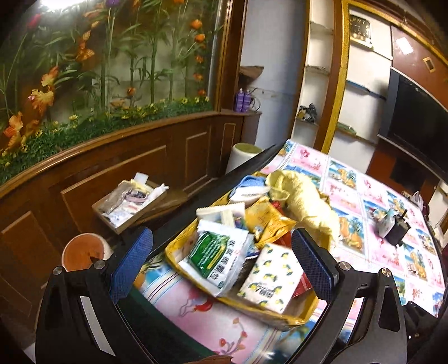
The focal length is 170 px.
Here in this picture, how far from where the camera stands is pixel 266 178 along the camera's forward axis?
35.8 cm

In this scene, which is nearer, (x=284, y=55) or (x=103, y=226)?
(x=103, y=226)

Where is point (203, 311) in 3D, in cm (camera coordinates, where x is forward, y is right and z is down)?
(15.7, -2.1, 14.7)

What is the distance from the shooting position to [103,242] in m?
0.60

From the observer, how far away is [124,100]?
718mm

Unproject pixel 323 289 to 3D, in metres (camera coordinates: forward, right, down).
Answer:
(0.060, 0.049, 0.051)

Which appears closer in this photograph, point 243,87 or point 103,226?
point 103,226

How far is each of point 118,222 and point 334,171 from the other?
811 millimetres

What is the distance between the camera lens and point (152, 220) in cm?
69.3

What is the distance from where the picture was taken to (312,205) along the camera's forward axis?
23.4cm

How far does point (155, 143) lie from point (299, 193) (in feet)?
2.89

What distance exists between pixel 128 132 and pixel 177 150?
41.2 centimetres

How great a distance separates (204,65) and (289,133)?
0.94m

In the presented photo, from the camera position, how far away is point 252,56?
148.2cm

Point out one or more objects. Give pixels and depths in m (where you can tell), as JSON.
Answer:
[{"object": "orange bowl", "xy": [84, 249], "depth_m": 0.539}, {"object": "white drum", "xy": [243, 157]}, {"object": "tray", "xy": [266, 319], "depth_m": 0.137}, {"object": "wooden box", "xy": [132, 201], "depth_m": 0.647}]

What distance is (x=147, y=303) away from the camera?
0.501 ft

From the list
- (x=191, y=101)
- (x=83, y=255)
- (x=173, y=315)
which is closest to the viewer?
(x=173, y=315)

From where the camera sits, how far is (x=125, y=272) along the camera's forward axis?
68 millimetres
